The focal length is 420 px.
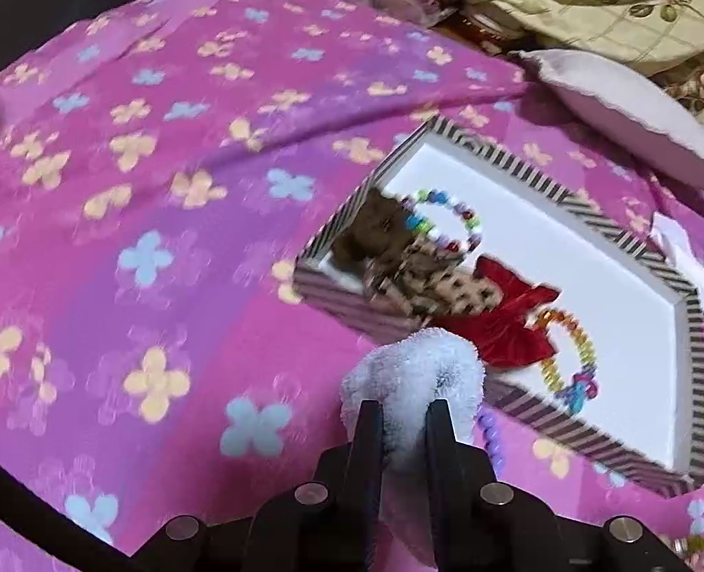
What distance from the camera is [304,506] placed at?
71mm

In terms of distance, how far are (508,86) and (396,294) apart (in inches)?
19.06

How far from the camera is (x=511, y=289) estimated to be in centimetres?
28.5

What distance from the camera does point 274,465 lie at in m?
0.203

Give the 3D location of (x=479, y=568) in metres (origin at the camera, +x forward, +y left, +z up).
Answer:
(0.059, -0.021, -0.049)

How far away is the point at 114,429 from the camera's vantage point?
191 millimetres

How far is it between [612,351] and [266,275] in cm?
27.7

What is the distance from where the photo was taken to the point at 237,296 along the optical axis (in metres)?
0.257

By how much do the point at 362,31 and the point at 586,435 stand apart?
603 mm

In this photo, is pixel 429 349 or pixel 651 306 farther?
pixel 651 306

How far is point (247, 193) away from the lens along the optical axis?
30.7 centimetres

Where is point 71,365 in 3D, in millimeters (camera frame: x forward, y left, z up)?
(204, 167, -43)

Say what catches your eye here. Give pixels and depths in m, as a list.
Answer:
- fluffy white scrunchie (413, 372): 0.120 m

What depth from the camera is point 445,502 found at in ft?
0.242

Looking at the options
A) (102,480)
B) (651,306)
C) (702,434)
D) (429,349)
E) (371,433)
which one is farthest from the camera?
(651,306)

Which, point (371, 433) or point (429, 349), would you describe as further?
point (429, 349)

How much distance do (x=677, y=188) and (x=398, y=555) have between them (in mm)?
685

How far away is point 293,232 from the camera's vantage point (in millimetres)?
295
